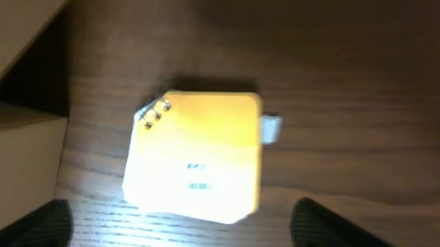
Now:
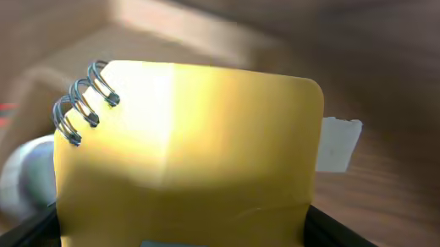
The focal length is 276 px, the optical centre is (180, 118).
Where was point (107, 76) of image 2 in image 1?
moved
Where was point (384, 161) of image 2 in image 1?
[293, 74]
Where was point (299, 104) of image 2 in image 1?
moved
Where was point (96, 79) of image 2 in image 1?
moved
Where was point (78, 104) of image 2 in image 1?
moved
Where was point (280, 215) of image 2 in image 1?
moved
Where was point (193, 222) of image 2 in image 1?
moved
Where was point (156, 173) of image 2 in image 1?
moved
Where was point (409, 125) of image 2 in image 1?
[326, 9]
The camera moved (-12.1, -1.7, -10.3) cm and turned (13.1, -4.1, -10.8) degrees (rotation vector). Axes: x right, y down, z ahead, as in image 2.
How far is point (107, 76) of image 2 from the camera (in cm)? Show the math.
Same point in image 1: it moved, so can't triangulate
Estimated depth ≈ 8.4 cm
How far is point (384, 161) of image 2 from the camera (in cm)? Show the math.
Same point in image 1: (293, 74)
Lens distortion: small
Corrected for the turn = (293, 74) rotated by (-13.1, 4.1, 10.8) degrees = (317, 161)
Shift in x = 317 − 384 = -67 px
Pixels from centre = 317 − 180 = 137 px
Depth = (focal length × move right − pixels from centre × move ahead) ÷ shift = (276 × (-12.1) − 137 × (-10.3)) ÷ (-67) = (-3339.6 − (-1411.1)) ÷ (-67) = -1928.5 ÷ (-67) = 28.8 cm
